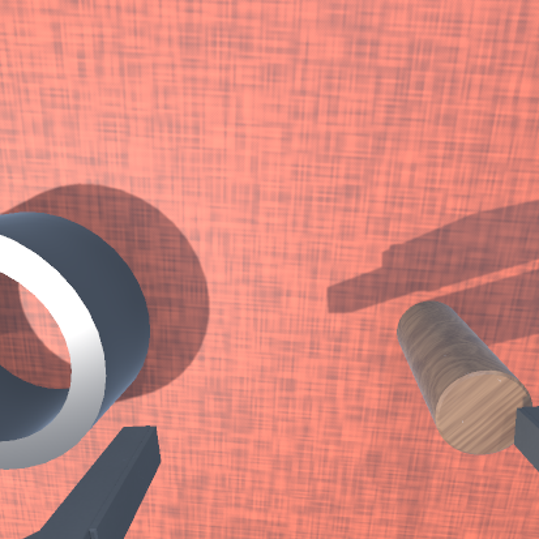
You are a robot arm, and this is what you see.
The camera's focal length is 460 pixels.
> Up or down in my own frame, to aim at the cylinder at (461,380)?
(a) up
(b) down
a
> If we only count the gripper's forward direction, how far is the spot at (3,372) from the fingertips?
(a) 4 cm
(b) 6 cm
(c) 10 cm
c
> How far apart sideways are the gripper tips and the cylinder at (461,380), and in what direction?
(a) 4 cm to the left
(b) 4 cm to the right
b
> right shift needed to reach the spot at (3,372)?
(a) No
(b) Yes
a
